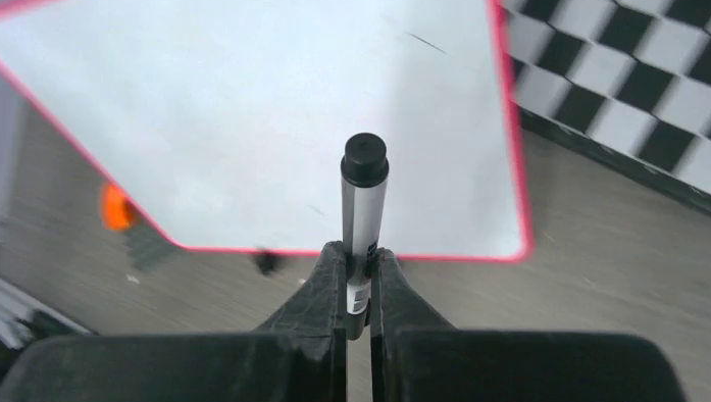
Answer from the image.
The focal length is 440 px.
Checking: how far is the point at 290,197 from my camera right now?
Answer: 40.6 centimeters
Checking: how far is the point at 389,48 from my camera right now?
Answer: 26.4 centimeters
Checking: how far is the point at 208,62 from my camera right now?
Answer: 31.5 centimeters
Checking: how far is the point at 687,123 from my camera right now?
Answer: 33.3 centimeters
